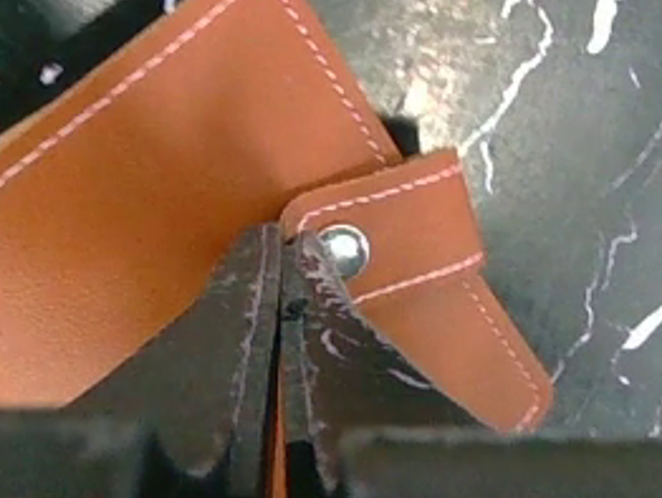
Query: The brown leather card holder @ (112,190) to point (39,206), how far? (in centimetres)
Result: Somewhere around 1.1 cm.
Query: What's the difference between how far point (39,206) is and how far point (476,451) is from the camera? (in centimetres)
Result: Estimated 10.3 cm.
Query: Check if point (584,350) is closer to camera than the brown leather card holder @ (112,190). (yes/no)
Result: No.
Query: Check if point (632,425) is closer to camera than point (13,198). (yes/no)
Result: No.
